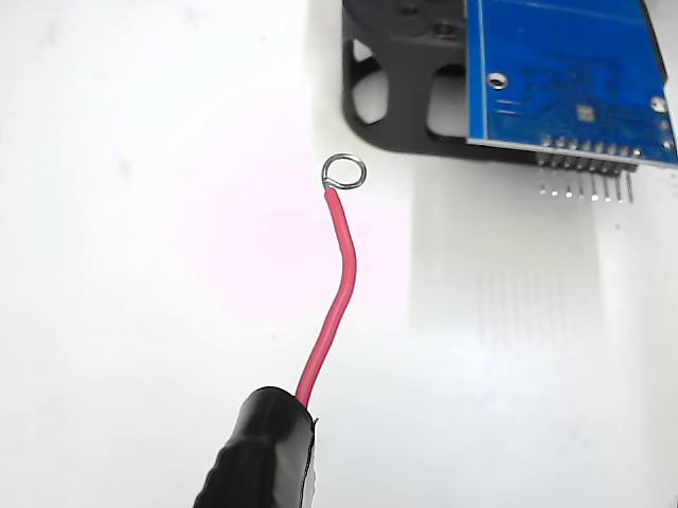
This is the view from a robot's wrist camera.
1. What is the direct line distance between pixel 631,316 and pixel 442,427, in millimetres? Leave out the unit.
102
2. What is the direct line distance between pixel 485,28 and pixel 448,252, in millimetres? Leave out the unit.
103
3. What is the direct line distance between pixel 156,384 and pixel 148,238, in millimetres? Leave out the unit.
74
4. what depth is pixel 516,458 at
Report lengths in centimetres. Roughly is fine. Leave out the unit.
28
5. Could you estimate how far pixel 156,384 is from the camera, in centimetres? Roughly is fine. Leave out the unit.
30
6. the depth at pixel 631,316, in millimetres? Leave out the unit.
310
